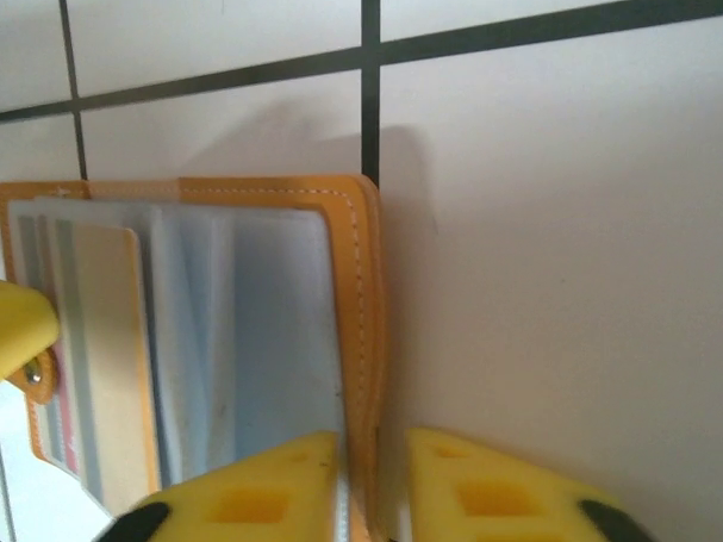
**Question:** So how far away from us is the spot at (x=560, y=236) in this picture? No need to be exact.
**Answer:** 0.07 m

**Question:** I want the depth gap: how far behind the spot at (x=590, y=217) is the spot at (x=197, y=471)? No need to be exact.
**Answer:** 0.04 m

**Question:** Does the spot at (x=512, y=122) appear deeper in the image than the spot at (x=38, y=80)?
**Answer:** No

